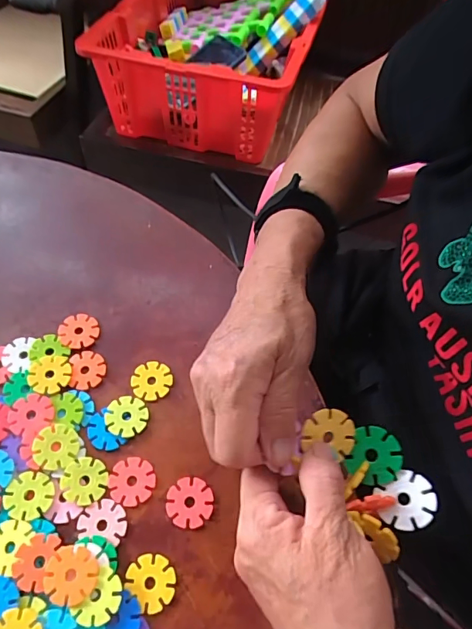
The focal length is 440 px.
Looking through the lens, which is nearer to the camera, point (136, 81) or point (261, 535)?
point (261, 535)

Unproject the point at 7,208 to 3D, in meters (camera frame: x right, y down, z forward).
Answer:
(-0.227, -0.105, 0.434)

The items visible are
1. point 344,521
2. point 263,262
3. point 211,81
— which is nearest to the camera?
point 344,521

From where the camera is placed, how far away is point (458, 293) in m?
0.231

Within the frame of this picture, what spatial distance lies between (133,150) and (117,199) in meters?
0.377

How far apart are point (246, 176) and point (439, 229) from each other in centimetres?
55.0

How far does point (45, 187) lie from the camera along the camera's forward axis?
446 mm

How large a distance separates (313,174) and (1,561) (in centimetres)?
32.8

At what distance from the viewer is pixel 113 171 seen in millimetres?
818

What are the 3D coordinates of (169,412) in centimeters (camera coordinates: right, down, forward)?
(-5.1, 7.4, 33.1)

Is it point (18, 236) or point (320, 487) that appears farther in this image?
point (18, 236)

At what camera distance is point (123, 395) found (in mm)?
335

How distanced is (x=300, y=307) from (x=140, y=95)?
61.8 centimetres

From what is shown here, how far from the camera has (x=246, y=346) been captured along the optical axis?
0.231 m

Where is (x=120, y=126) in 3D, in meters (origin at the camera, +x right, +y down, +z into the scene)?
(-0.210, -0.339, 0.796)

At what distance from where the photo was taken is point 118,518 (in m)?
0.292

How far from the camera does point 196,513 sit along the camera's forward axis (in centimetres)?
29.4

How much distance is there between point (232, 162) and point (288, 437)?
61.4cm

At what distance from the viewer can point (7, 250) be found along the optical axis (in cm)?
40.7

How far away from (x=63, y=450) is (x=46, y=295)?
0.142 metres

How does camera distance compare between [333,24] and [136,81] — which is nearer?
[136,81]

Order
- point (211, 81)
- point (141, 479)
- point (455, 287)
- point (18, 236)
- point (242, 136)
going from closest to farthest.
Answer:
1. point (455, 287)
2. point (141, 479)
3. point (18, 236)
4. point (211, 81)
5. point (242, 136)

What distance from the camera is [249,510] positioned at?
0.222 m
